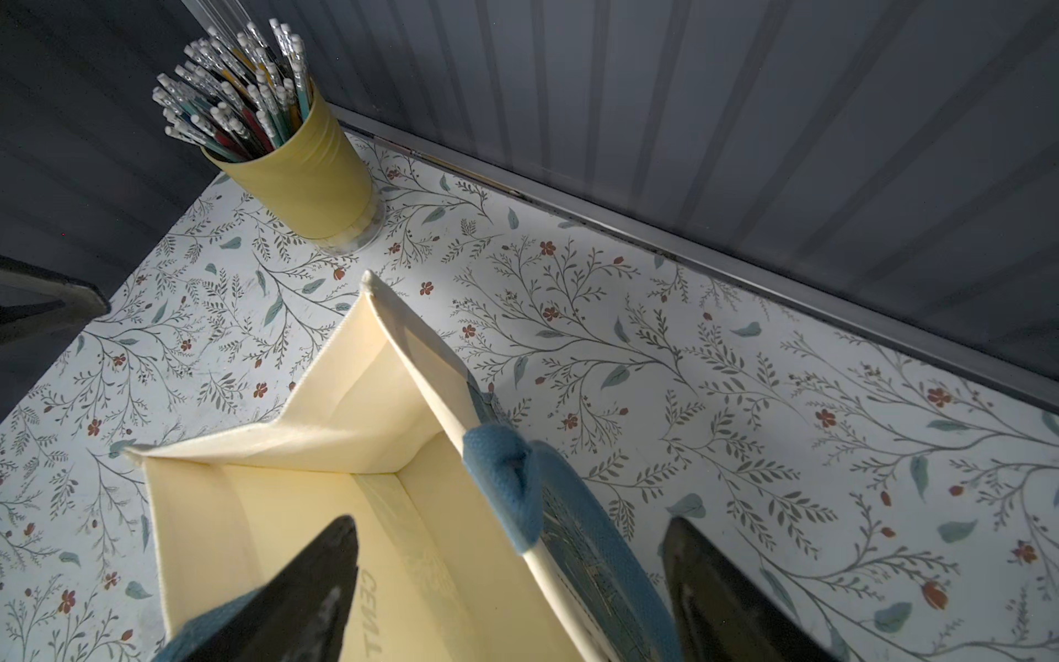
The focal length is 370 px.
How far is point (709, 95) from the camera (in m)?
0.294
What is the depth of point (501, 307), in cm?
40.5
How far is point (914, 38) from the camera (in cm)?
21.2
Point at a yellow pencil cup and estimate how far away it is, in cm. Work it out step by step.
Pixel: (298, 167)
Opposite edges: (266, 207), (354, 149)
Size in the image = √((354 − 266)² + (207 − 149)²) = 105 px
Actual size ≈ 10.1 cm
Distance = focal length × actual size / size in the image = 370 × 10.1 / 105 = 35.6 cm
